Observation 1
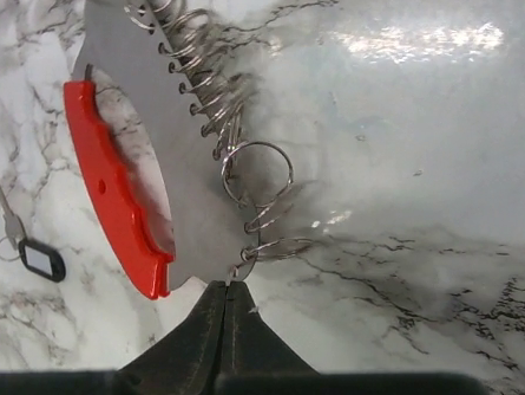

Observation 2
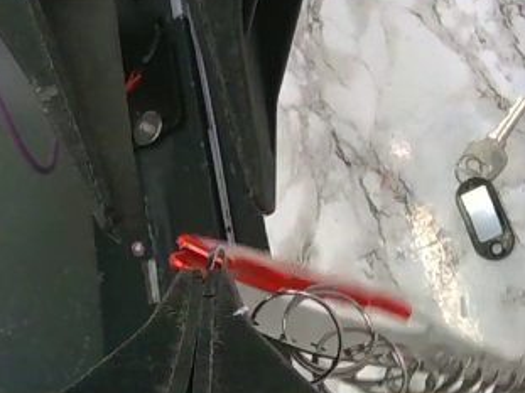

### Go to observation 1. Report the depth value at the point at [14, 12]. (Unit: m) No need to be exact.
0.25 m

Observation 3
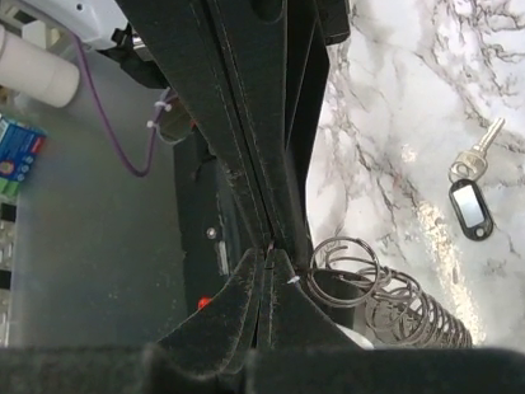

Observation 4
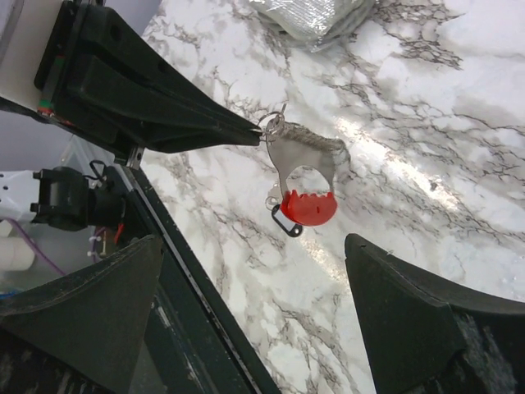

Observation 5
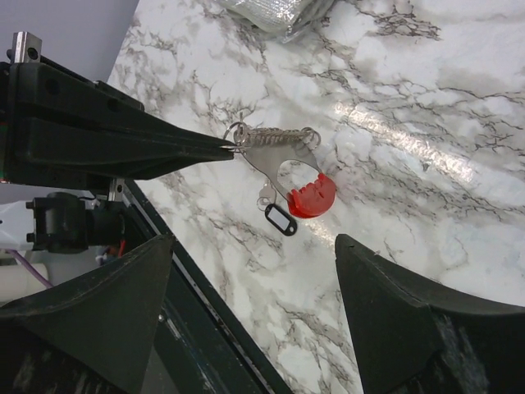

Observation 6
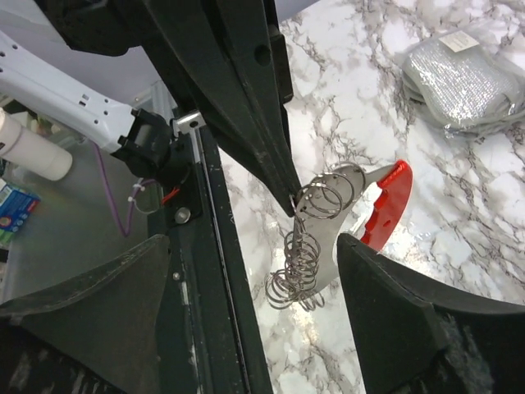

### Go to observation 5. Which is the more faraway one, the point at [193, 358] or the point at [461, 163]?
the point at [193, 358]

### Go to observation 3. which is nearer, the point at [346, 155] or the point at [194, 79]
the point at [194, 79]

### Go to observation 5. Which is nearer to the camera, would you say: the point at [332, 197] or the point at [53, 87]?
the point at [53, 87]

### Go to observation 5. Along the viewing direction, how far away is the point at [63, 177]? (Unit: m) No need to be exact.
0.19 m

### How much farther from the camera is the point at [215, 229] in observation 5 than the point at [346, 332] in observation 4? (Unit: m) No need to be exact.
0.11 m

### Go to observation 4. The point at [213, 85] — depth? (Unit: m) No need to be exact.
0.50 m

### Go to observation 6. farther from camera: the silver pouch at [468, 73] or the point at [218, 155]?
the point at [218, 155]

